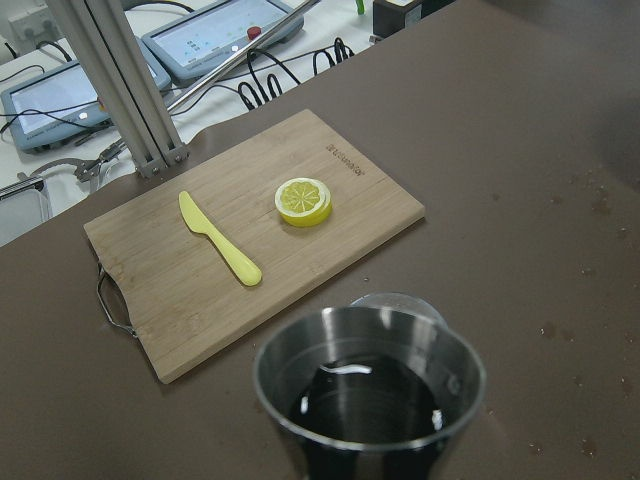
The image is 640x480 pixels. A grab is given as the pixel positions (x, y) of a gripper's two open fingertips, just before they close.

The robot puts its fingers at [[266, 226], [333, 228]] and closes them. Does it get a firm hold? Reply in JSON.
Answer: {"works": false, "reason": "slips"}

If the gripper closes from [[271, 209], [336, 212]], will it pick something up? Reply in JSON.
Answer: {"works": true}

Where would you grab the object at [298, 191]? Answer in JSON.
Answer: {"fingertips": [[268, 212], [339, 199]]}

